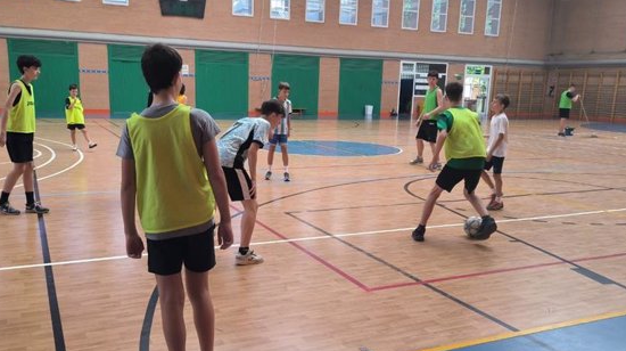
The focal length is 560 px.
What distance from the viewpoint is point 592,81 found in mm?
30898

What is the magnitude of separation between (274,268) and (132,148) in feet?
9.04

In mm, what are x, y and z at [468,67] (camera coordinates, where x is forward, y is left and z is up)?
(31758, -8647, 5982)

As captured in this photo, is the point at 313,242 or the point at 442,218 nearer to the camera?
the point at 313,242

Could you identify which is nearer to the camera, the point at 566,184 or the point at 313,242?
the point at 313,242

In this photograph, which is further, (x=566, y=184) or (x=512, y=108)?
(x=512, y=108)

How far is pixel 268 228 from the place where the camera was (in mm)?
6690

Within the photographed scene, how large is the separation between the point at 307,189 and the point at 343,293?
4.68 metres

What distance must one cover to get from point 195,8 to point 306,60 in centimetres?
611

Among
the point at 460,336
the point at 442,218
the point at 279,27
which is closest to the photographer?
the point at 460,336

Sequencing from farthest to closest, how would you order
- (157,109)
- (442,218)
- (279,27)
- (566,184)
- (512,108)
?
(512,108) → (279,27) → (566,184) → (442,218) → (157,109)

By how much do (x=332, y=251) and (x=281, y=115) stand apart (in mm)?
1594

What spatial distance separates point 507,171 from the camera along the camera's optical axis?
12.0 m

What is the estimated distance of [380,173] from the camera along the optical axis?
11226 mm

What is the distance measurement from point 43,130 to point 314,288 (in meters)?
15.7

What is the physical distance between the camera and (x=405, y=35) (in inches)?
1168

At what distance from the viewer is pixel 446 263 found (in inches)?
219

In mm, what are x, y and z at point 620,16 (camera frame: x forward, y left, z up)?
(29097, -15552, 8012)

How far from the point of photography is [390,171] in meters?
11.6

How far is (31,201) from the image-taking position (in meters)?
7.01

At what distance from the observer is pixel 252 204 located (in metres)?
5.22

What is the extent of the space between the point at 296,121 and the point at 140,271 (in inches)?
812

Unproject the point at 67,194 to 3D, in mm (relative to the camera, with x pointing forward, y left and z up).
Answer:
(8245, 3643, -279)
